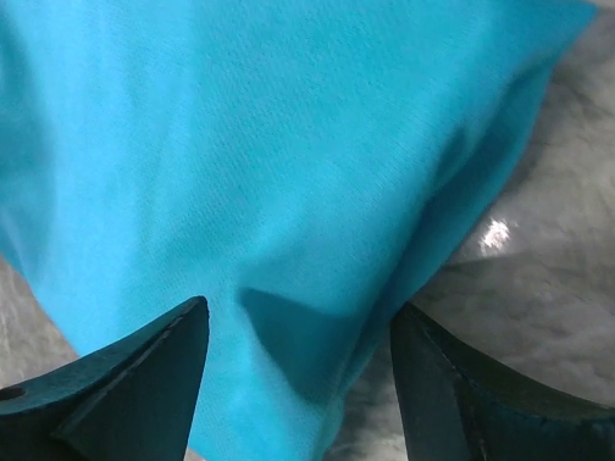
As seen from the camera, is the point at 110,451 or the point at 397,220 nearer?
the point at 110,451

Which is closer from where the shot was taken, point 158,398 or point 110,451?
point 110,451

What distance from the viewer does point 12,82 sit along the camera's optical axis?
0.645 ft

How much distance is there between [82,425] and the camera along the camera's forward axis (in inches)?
2.75

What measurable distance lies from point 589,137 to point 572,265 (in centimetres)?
3.1

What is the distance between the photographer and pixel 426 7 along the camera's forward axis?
0.332 feet

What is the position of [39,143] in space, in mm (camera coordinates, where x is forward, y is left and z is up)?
(201, 111, 36)

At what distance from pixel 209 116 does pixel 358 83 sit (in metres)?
0.045

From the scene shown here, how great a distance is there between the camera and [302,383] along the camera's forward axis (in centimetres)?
14.2

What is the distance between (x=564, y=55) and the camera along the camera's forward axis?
105 mm

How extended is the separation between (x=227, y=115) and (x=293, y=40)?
1.07 inches

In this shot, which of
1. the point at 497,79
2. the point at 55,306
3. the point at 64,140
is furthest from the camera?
the point at 55,306

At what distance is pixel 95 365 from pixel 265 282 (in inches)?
2.32

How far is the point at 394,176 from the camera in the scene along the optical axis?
0.110m

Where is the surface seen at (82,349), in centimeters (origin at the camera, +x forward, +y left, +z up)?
(21.7, 10.3, -5.4)

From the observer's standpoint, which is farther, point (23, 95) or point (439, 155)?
point (23, 95)

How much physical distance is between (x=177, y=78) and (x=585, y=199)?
0.111 m

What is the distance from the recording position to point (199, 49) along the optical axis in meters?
0.131

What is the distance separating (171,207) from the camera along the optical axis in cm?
15.5

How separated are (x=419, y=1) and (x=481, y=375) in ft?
0.251

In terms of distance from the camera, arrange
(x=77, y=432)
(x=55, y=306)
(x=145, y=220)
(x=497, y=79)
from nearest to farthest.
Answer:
(x=77, y=432) < (x=497, y=79) < (x=145, y=220) < (x=55, y=306)

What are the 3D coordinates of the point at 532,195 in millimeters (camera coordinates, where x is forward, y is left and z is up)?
(117, -55, 8)

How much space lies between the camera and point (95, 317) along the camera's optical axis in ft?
0.663
